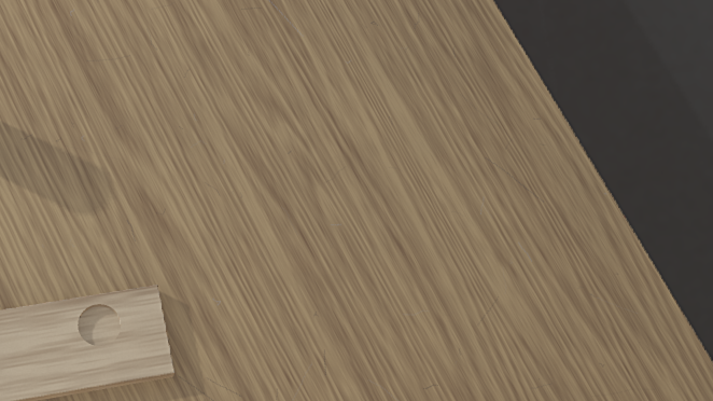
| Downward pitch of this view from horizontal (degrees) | 67 |
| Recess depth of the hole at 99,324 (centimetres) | 0.5 |
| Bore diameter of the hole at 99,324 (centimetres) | 2.4 |
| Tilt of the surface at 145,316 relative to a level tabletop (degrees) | 0 |
